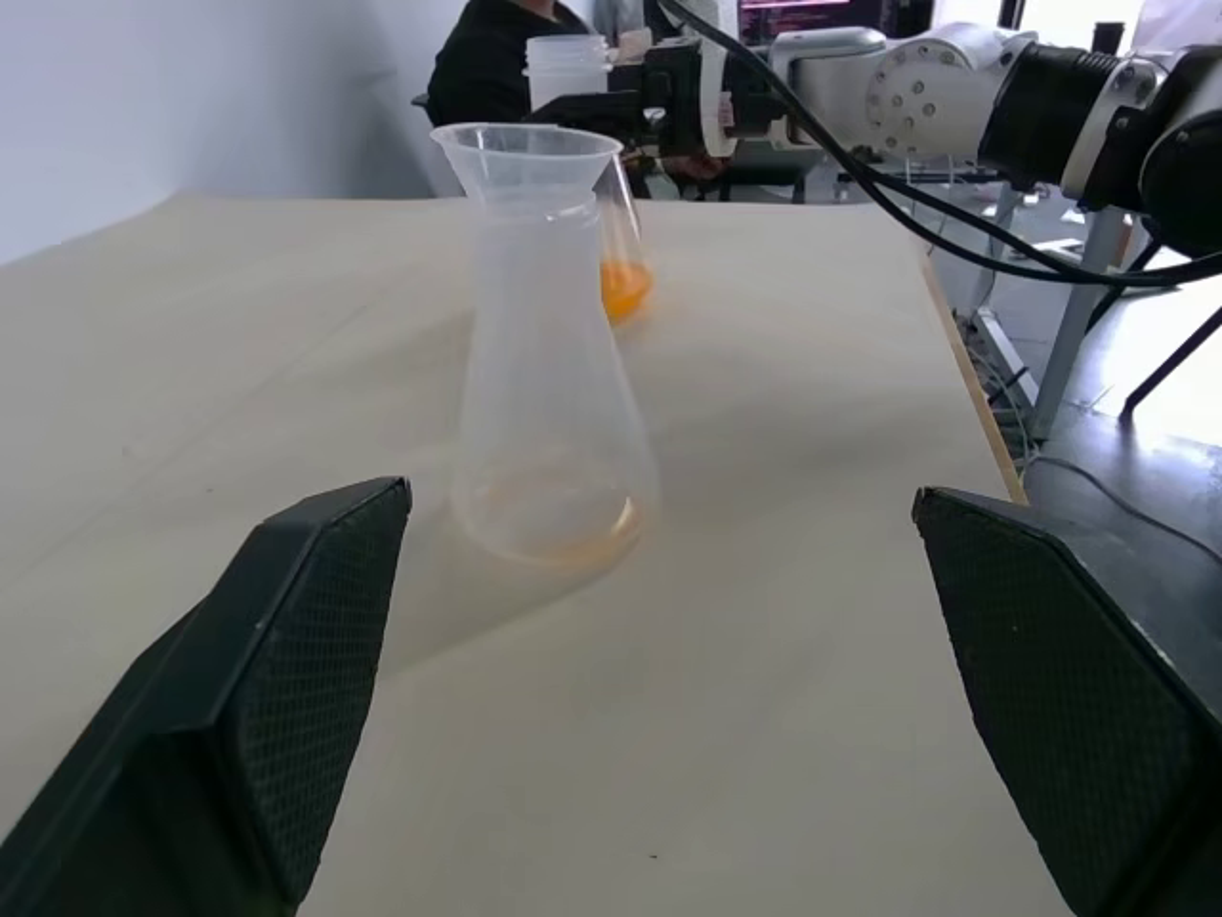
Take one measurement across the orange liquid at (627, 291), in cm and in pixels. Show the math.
True size ≈ 3.3 cm
Edge pixels: (627, 262), (627, 318)
Size in pixels = 318 - 262 = 56 px
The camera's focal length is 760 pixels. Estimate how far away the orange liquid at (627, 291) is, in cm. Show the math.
Distance = focal length × true size / size in pixels = 760 × 3.3 / 56 = 44.8 cm
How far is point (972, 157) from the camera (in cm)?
34.1
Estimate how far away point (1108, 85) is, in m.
0.300
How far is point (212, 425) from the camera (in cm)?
38.5
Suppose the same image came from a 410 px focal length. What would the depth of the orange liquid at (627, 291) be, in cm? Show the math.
Distance = focal length × true size / size in pixels = 410 × 3.3 / 56 = 24.2 cm
